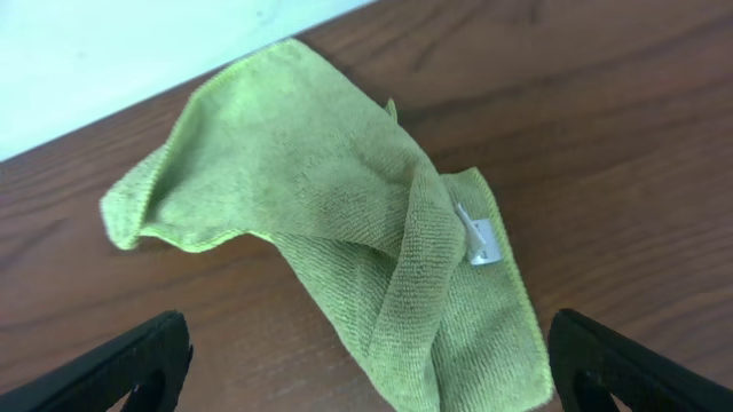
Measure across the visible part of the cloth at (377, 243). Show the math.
Actual size ≈ 21.2 cm
Edge pixels: (175, 125), (541, 339)
Size in pixels = √((541 - 175)² + (339 - 125)²) = 424 px
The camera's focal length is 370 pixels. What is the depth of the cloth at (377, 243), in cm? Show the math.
Distance from the camera = focal length · actual size / size in pixels = 370 · 21.2 / 424 = 18.5 cm
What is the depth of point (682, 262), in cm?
17.0
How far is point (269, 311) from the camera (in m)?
0.200
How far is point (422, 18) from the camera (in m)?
0.235
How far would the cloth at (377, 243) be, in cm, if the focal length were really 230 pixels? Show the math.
Distance from the camera = focal length · actual size / size in pixels = 230 · 21.2 / 424 = 11.5 cm
